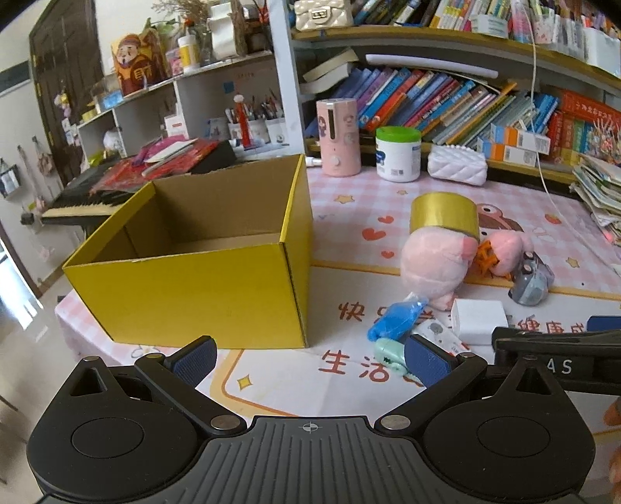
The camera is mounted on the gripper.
Report the depth difference of the keyboard @ column 89, row 198 with respect to the grey toy car @ column 532, row 281.
a: 25.0 cm
b: 51.9 cm
Answer: b
Along the viewing direction, how far away is pixel column 159, row 242?
a: 39.8 cm
b: 23.1 cm
c: 13.3 cm
Answer: a
Give me the range from the camera to the open yellow cardboard box @ column 202, row 287.
a: 9.9 cm
b: 21.4 cm
Answer: b
